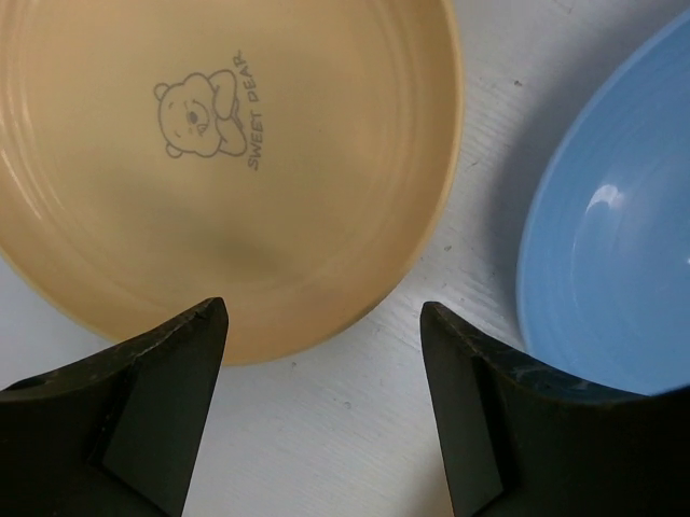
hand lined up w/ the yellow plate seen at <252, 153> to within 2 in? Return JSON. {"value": true}
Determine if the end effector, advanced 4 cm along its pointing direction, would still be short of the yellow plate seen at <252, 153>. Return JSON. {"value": true}
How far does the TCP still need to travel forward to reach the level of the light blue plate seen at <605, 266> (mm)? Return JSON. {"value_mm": 27}
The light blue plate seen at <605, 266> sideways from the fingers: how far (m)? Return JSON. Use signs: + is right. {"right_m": 0.115}
